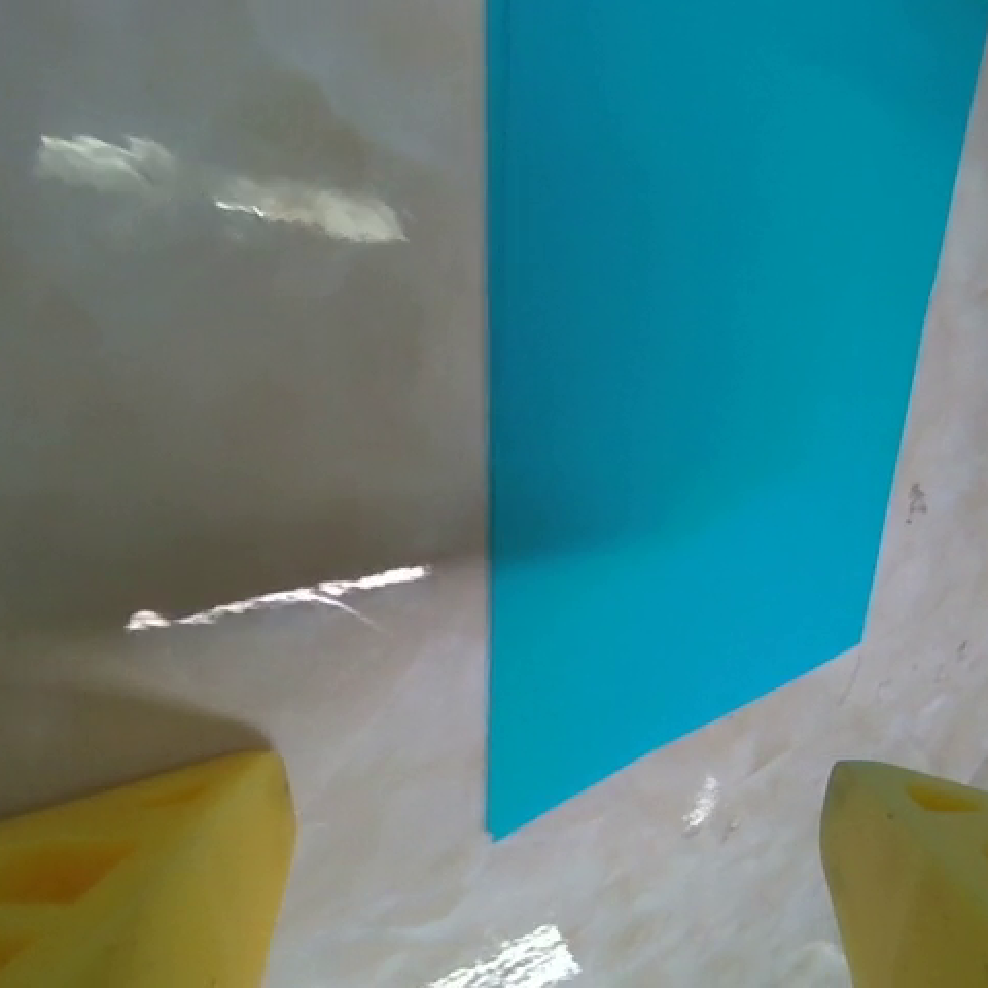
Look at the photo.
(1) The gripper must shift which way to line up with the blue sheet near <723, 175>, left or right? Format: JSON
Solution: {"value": "right"}
